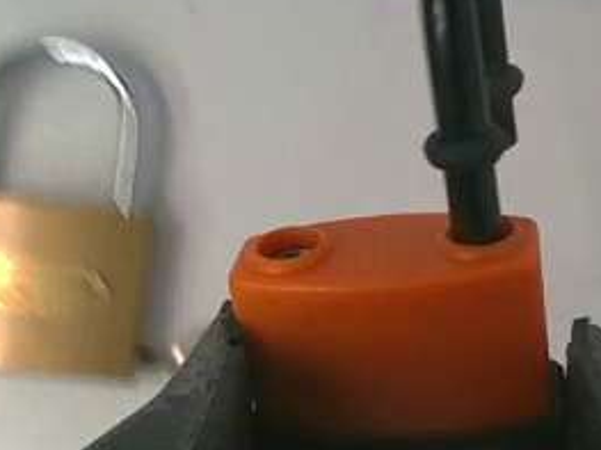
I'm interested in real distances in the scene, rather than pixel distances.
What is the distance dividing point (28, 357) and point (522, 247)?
0.652ft

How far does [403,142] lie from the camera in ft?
1.007

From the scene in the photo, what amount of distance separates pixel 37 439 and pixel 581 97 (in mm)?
197

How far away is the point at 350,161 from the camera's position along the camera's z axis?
1.010ft

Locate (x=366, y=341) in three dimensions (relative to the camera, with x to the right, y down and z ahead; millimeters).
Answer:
(9, 15, 125)

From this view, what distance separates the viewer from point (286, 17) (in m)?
0.314

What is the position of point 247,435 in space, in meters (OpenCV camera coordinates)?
(-0.006, 0.025, 0.121)

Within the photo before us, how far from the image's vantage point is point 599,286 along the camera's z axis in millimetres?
298

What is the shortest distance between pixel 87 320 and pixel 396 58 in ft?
0.400

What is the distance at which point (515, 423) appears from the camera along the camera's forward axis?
12.8 centimetres

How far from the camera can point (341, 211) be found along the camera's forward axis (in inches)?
12.07

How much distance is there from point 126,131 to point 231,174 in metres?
0.034

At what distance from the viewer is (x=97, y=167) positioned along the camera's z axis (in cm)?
31.3

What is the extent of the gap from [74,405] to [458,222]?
0.207 meters

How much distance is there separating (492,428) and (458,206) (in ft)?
0.098

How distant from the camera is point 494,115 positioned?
12.3 centimetres

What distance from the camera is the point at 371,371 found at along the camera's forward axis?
126 mm

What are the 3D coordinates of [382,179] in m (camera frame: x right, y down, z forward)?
(0.026, -0.014, 0.306)
